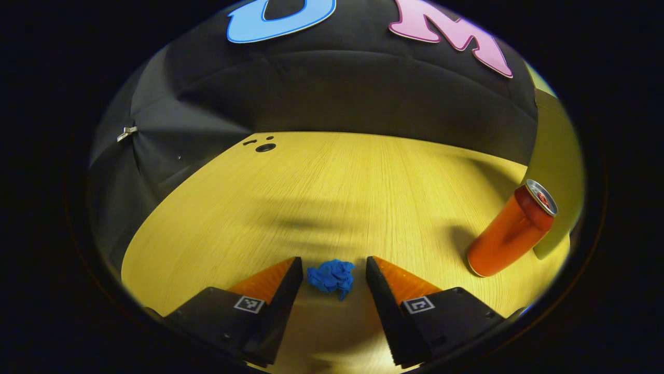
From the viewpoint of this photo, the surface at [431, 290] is 7 cm away.
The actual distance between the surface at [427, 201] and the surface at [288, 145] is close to 35 cm.
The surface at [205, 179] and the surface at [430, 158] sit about 52 cm from each other.
